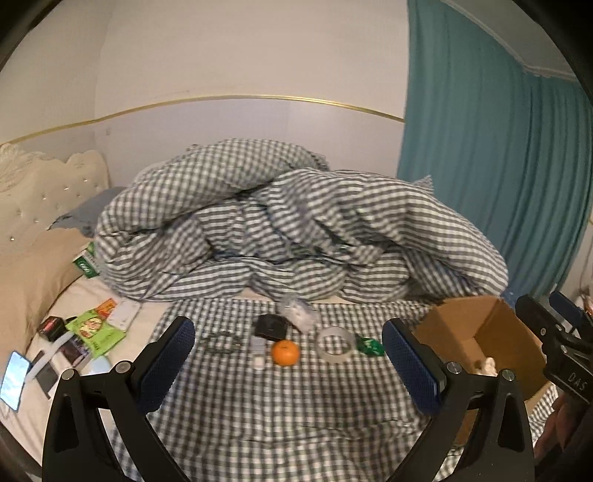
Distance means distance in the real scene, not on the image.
The spot at (250, 78) and the spot at (385, 90): distance? Reply in plain English.

Best guess: 789 millimetres.

The spot at (437, 135): less than 600 millimetres from camera? Answer yes or no.

No

Where along the depth axis is the spot at (307, 141), counting from the camera? Reply in plain English.

About 1198 millimetres from the camera.

Has the spot at (351, 439) got more than 200 millimetres of space between it and the camera? Answer yes or no.

Yes

Which one is closer to the lens, the spot at (447, 161) or the spot at (250, 78), in this image? Reply in plain English.

The spot at (250, 78) is nearer.

Quick one: depth of the spot at (446, 190)? Reply in plain English.

The spot at (446, 190) sits about 1422 millimetres away.

